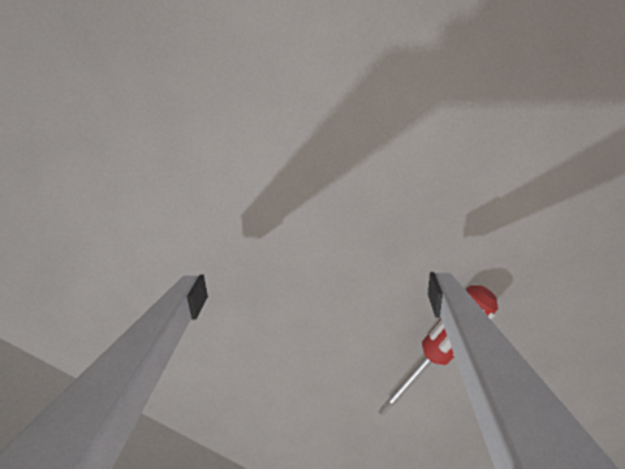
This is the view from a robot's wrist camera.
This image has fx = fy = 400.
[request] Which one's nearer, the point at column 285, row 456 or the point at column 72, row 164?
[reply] That's the point at column 72, row 164.
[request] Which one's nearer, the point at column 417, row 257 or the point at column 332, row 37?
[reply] That's the point at column 332, row 37.
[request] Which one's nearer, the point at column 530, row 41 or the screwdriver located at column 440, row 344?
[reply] That's the point at column 530, row 41.
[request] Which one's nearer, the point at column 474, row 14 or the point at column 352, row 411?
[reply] That's the point at column 474, row 14.
